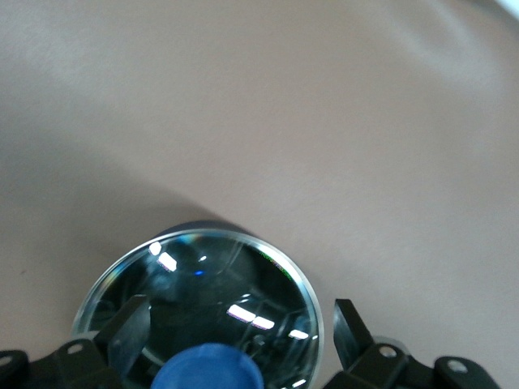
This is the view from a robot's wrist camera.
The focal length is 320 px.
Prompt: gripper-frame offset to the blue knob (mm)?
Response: left 18; down 26; back 6

